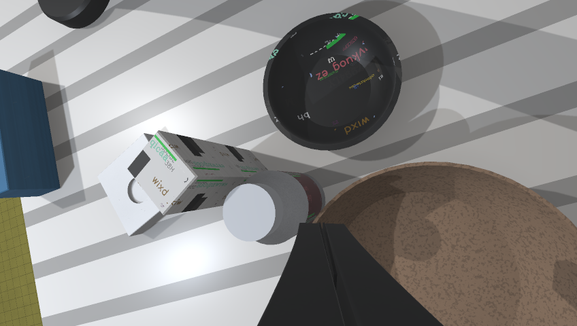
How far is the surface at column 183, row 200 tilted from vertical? 0°.
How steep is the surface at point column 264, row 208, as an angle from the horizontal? 0°.
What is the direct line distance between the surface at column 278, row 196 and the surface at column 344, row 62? 14 cm.
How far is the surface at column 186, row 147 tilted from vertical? 0°.
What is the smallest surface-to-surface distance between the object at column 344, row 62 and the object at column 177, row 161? 3 cm.
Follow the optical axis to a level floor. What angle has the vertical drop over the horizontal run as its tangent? 73°.
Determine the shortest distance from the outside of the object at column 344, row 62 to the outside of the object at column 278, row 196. 2 cm.
